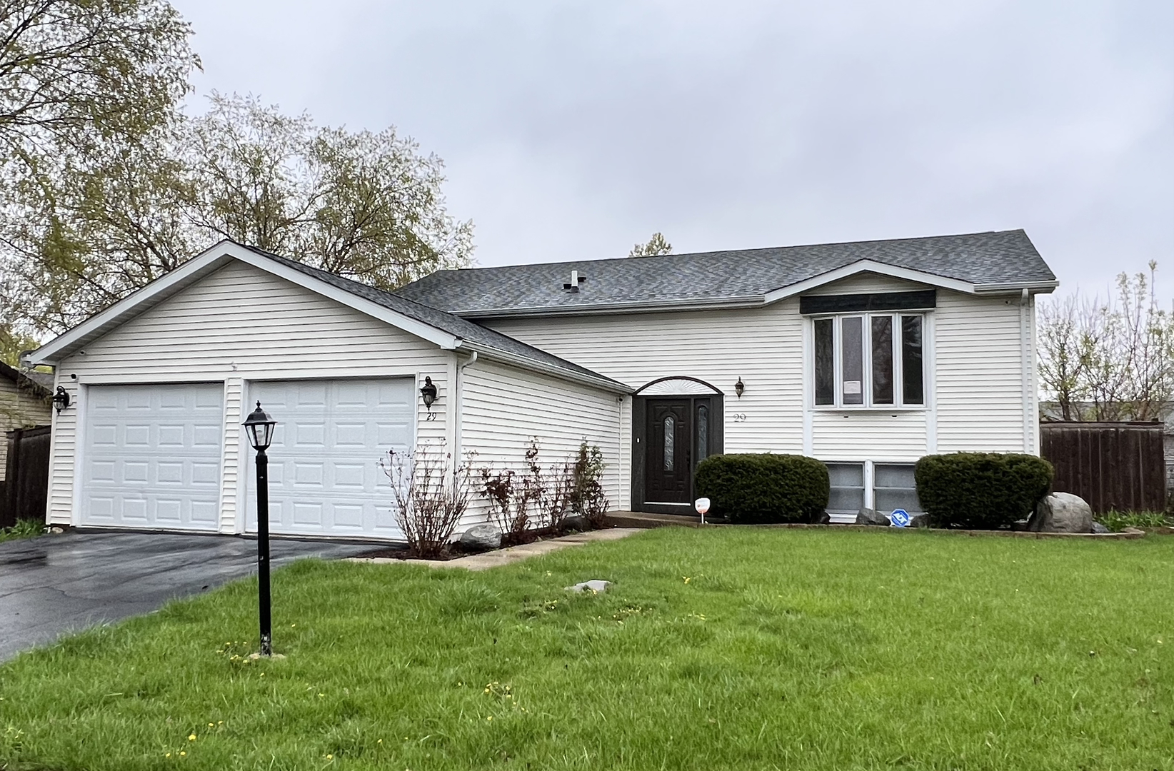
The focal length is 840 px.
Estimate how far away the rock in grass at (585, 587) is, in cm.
668.8
